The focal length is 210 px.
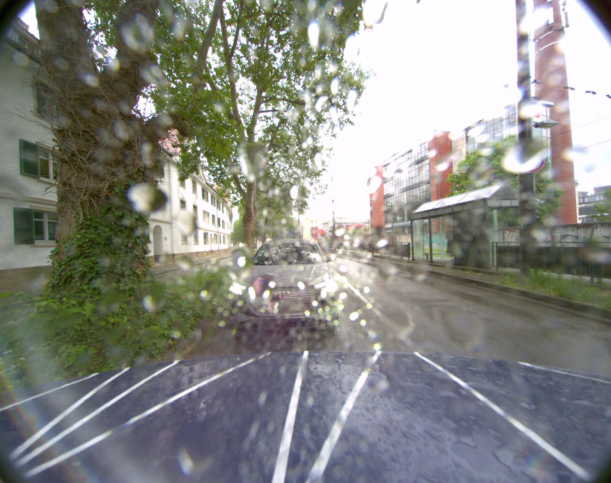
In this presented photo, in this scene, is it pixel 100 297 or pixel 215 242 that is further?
pixel 215 242

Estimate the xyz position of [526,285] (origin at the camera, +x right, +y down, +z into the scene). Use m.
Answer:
(5.83, 1.11, 5.69)

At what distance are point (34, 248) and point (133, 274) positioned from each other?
1106 centimetres

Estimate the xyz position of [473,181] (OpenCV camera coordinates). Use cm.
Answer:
(1907, -714, 2450)

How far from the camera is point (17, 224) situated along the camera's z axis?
8840 mm

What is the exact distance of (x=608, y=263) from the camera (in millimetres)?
4936

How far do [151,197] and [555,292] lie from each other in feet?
28.2

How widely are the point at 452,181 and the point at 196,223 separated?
3235cm

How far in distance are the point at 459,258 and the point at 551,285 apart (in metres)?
3.93

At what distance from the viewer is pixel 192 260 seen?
941 inches

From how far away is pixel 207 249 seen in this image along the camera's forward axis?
29.3 metres

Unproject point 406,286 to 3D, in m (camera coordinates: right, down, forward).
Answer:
(3.48, 1.50, 7.51)

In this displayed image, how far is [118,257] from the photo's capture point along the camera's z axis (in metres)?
3.06

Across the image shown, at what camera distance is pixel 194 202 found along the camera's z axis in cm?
2513

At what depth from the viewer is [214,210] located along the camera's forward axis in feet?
111

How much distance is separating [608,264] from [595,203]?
4559 centimetres

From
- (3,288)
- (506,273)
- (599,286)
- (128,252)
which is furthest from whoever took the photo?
(3,288)

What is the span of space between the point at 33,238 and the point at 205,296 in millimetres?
10085

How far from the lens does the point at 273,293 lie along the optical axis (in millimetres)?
3160

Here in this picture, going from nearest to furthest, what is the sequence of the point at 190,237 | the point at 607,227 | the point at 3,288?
the point at 3,288 < the point at 607,227 < the point at 190,237

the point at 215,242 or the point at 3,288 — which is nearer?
the point at 3,288

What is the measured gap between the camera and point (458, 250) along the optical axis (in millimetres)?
8796

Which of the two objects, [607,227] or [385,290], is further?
[607,227]
